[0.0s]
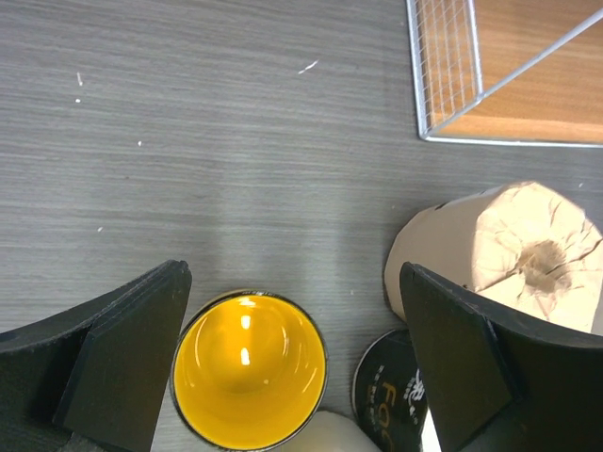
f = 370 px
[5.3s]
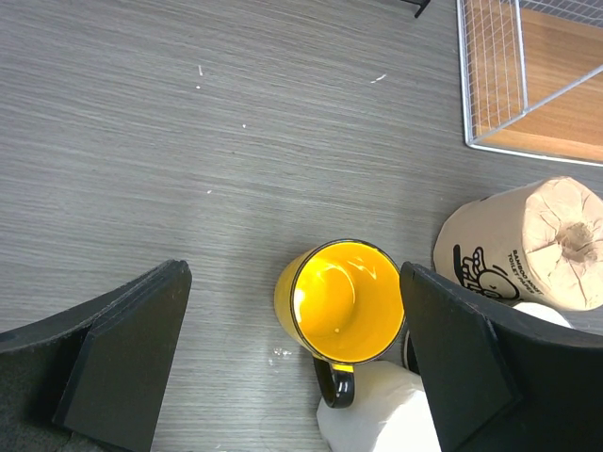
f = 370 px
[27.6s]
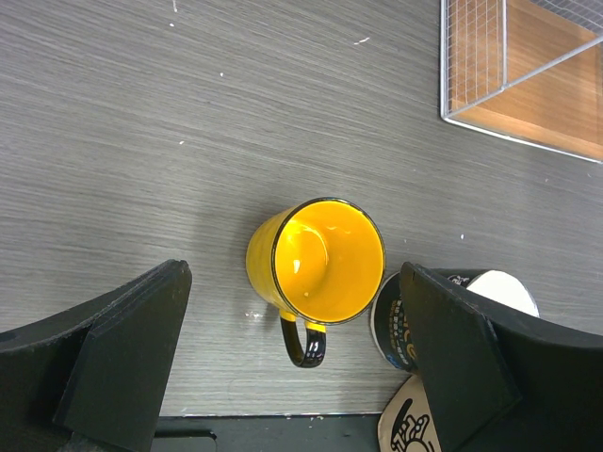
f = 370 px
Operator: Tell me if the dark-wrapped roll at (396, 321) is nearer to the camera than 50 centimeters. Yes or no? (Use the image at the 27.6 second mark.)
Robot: Yes
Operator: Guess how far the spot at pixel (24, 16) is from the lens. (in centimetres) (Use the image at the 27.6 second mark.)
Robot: 26.8
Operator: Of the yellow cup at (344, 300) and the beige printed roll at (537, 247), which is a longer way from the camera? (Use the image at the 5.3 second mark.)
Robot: yellow cup
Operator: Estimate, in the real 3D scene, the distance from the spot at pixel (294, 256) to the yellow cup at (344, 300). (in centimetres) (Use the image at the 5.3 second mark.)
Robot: 6.0
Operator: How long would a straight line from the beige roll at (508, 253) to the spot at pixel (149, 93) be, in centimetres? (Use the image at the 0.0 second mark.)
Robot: 28.2
